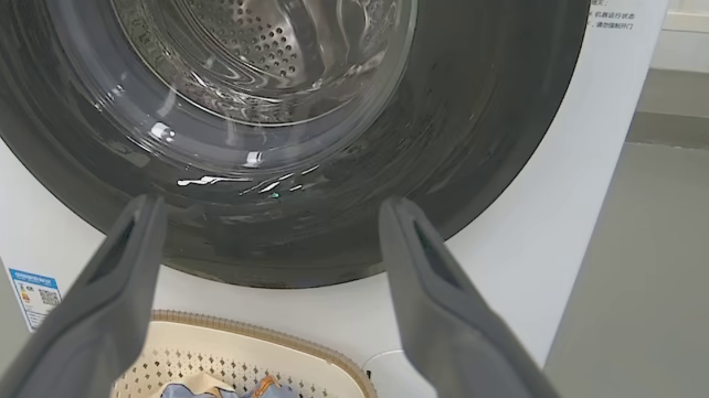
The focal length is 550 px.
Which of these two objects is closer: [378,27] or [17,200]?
[378,27]

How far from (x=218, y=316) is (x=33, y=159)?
239mm

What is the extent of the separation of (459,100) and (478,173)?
0.049m

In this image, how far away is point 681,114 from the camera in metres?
1.128

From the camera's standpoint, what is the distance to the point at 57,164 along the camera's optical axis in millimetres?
436

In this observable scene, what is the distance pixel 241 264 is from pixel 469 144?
0.700 feet

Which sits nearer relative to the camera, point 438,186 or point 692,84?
point 438,186

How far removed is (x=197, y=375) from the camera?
561 mm

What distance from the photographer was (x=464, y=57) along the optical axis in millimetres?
339

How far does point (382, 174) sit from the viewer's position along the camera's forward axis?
1.316 ft

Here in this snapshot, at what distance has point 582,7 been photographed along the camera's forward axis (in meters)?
0.299

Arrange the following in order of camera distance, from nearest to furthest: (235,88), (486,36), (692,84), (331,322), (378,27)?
(486,36), (378,27), (235,88), (331,322), (692,84)

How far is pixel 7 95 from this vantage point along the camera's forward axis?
1.327 feet

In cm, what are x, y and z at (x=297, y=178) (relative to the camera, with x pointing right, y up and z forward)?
(-4.5, 1.5, 43.1)

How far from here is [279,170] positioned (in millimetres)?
440

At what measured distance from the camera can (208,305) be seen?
1.797 ft

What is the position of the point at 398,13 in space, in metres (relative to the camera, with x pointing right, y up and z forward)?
(0.030, 0.122, 0.359)

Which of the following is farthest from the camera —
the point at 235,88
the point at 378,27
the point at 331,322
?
the point at 331,322

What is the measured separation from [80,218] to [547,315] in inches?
16.88

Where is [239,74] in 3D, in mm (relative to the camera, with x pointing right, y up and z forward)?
(-95, 103, 439)

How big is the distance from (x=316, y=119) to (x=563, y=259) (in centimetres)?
21.6

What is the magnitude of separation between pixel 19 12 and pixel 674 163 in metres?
1.129

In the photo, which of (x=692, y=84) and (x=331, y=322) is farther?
(x=692, y=84)
